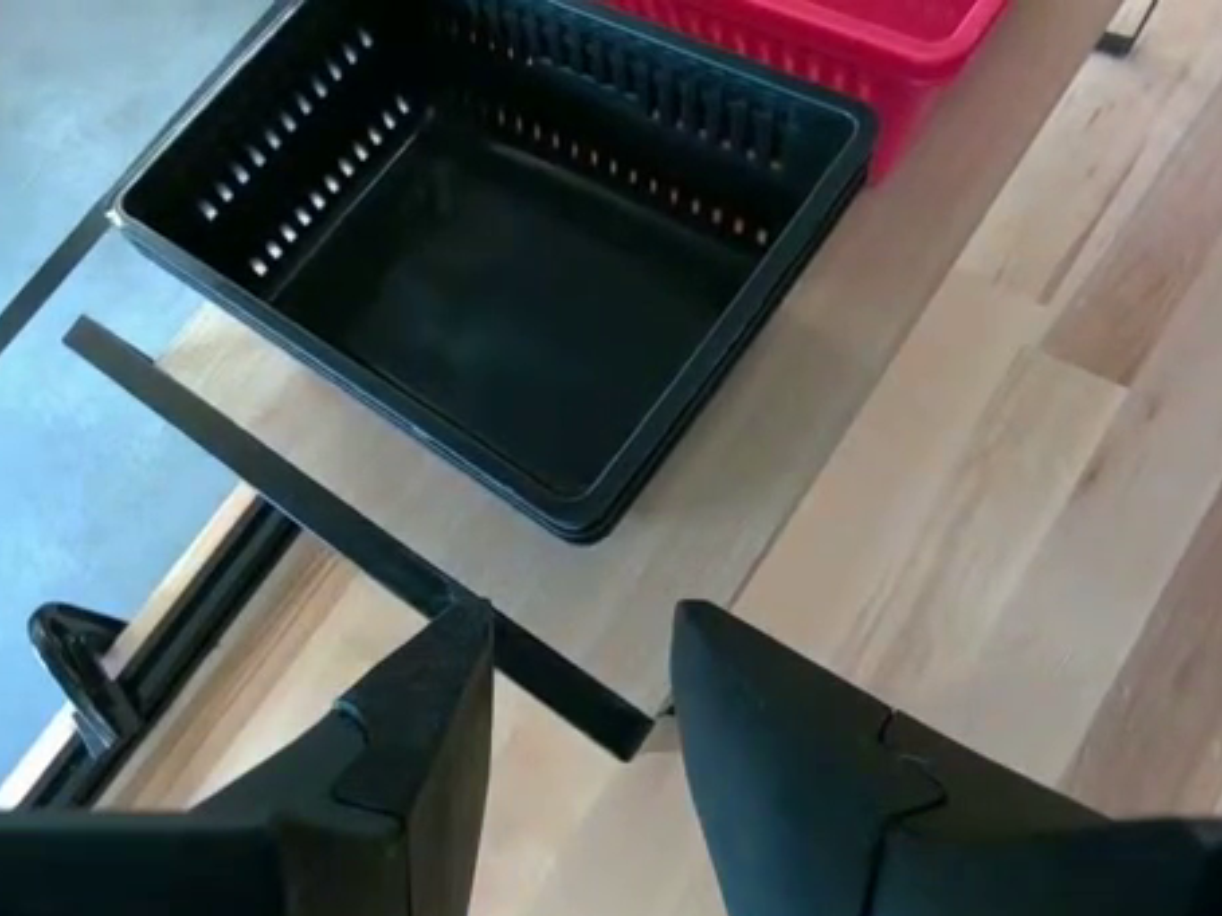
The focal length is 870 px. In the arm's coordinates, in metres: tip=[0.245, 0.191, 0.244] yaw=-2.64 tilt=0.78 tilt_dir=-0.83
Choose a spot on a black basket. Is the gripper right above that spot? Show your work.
Black basket: at (500, 256)
Spot straight below the gripper: (653, 728)
Error right in the picture ≈ -0.040 m
Error up in the picture ≈ 0.144 m
Picture right, in the arm's axes = (cos(yaw), sin(yaw)) = (cos(-2.64), sin(-2.64)) = (-0.877, -0.481)
Picture up, in the arm's axes = (-sin(yaw), cos(yaw)) = (0.481, -0.877)
Move = error right × picture right + error up × picture up = -0.040 × (-0.877, -0.481) + 0.144 × (0.481, -0.877) = (0.104, -0.107) m
Target = tip + move = (0.245, 0.191) + (0.104, -0.107) = (0.349, 0.084) m
Length of the move = √(0.104² + (-0.107)²) = 0.149 m
Lined up (within 0.02 m)? 0.149 ≥ 0.02, so no
